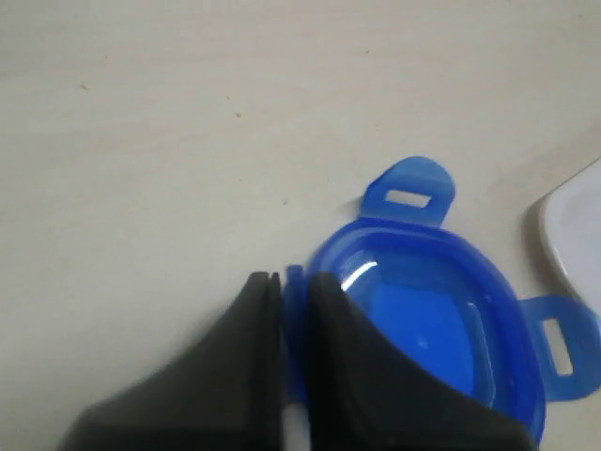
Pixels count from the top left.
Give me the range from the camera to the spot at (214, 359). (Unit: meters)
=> 0.075 metres
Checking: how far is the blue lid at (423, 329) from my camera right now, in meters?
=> 0.154 metres
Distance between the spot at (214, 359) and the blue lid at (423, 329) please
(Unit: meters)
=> 0.097 metres
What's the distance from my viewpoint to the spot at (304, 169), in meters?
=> 0.166 metres
